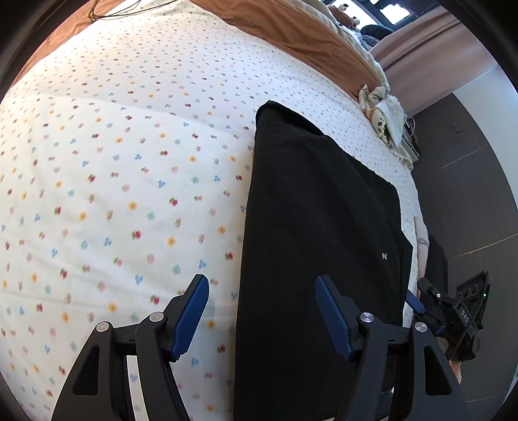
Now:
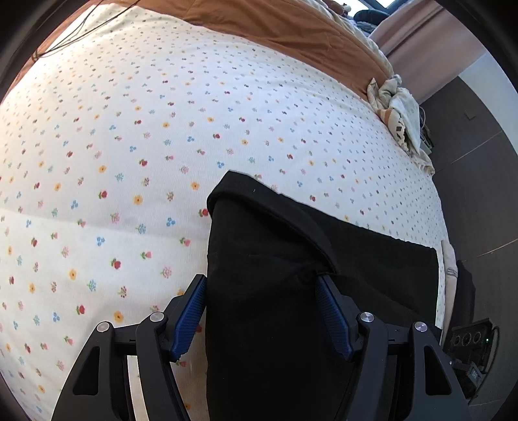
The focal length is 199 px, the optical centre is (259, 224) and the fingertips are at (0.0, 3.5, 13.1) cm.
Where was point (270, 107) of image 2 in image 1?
[283, 90]
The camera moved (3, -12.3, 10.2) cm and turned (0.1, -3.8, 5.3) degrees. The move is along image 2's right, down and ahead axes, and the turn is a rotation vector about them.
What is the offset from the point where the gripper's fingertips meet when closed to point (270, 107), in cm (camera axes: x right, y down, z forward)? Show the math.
In image 1: (283, 90)
Lens distortion: too large to triangulate
Estimated depth ≈ 24.4 cm
Right of the camera ≈ 1.6 cm
Down from the camera ≈ -16.5 cm
Offset = (right, down, depth) - fingertips = (1.6, -16.5, 24.4) - (0.0, 3.5, 13.1) = (1.6, -20.0, 11.3) cm
Between the fingers? no
